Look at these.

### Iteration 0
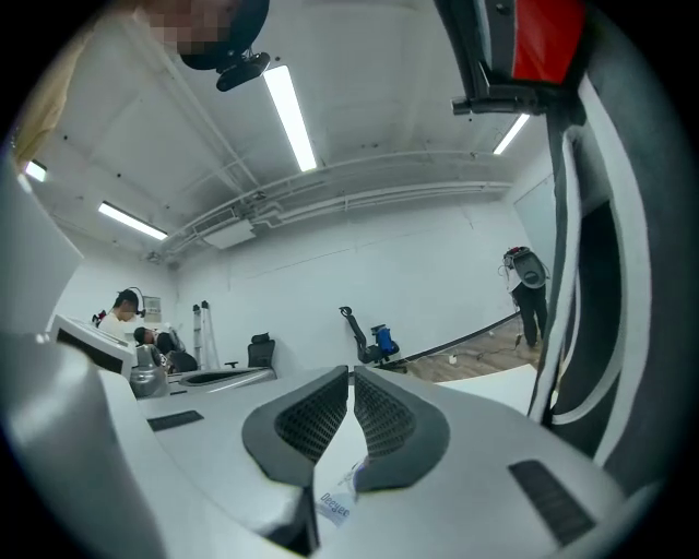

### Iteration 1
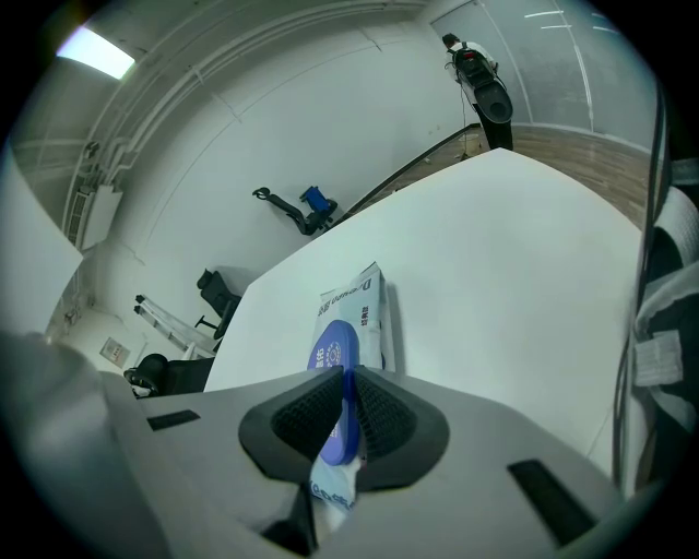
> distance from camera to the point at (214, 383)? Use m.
0.33 m.
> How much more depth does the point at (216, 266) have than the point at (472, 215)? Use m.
1.82 m.
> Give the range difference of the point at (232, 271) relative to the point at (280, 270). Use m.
1.65 m.
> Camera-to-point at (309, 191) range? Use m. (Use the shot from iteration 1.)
1.55 m.
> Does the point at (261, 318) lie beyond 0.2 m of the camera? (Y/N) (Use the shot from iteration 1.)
Y.
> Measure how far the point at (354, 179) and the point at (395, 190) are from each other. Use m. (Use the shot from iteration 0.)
0.89 m.
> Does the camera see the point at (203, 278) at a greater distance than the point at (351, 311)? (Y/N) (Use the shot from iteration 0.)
Y.
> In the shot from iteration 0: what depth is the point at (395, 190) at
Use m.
2.34 m.
